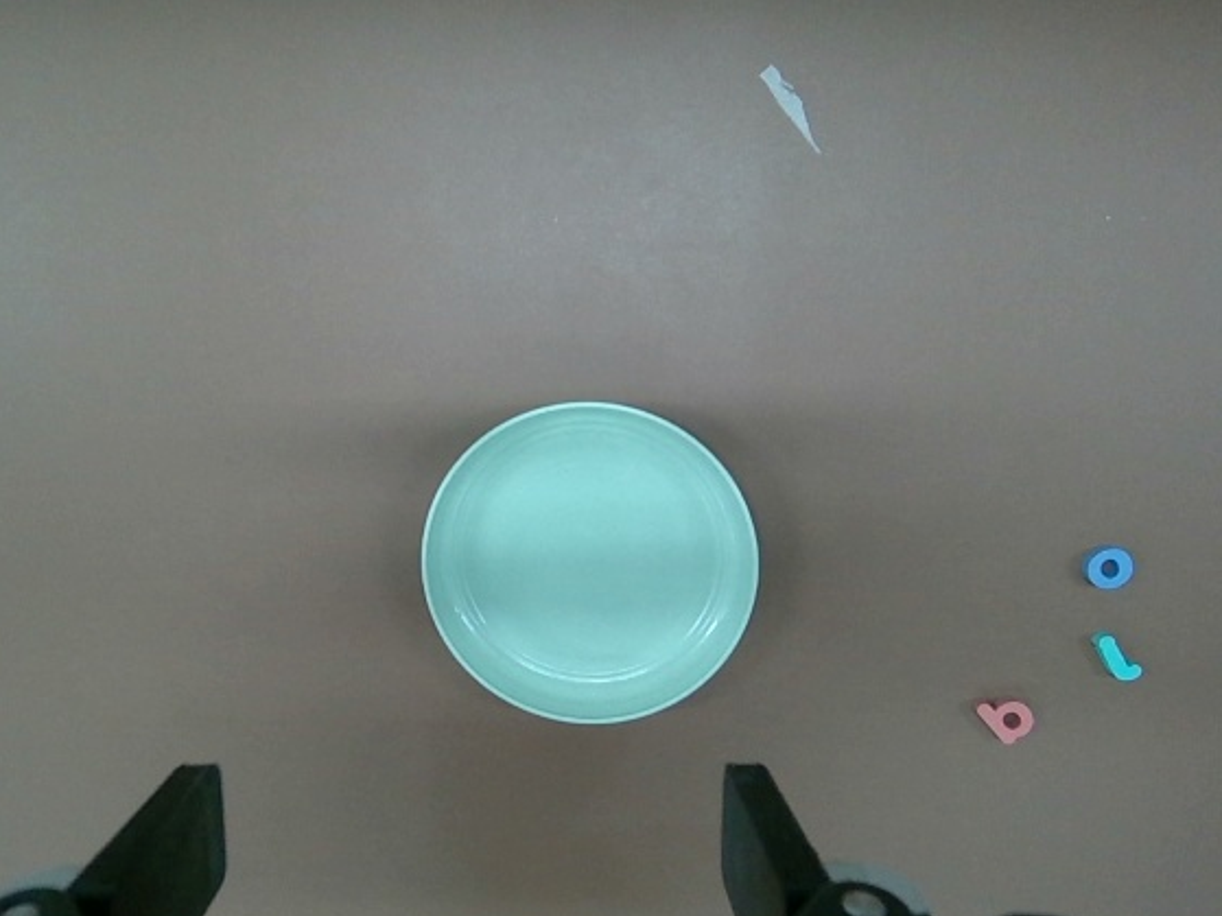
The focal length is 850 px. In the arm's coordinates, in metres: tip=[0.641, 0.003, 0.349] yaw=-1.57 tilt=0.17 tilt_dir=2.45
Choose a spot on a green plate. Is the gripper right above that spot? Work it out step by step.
Green plate: at (593, 556)
Spot straight below the gripper: (574, 440)
Gap right in the image ~ 0.011 m
Gap up in the image ~ -0.073 m
Image right, in the arm's axes = (cos(yaw), sin(yaw)) = (cos(-1.57), sin(-1.57)) = (0.001, -1.000)
Image up, in the arm's axes = (-sin(yaw), cos(yaw)) = (1.000, 0.001)
Move = gap right * image right + gap up * image up = 0.011 * (0.001, -1.000) + (-0.073) * (1.000, 0.001) = (-0.073, -0.011) m
New position = tip + move = (0.641, 0.003) + (-0.073, -0.011) = (0.568, -0.008) m
Length of the move = sqrt((-0.073)**2 + (-0.011)**2) = 0.074 m
Lined up (within 0.02 m)? 0.074 >= 0.02, so no
